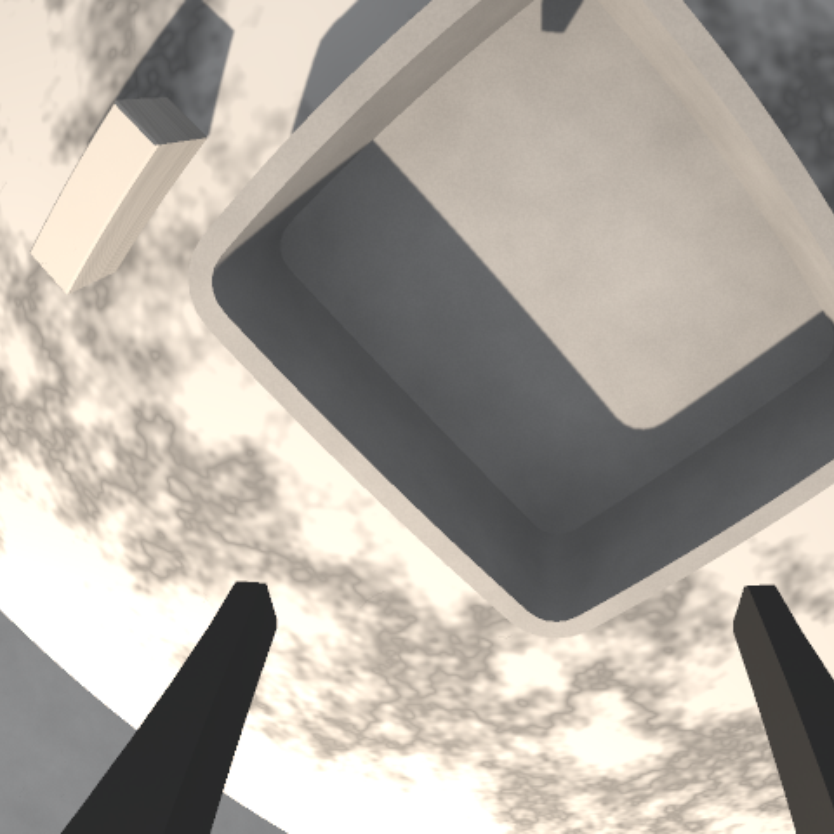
aim check on the tray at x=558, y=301, tolerance 1 centimeter
Return a boolean.
false
Where's the block relative to the claw, left or right?
left
Does pointing the jaws straight at the block require an upward or a downward shift in the gripper camera image?
up
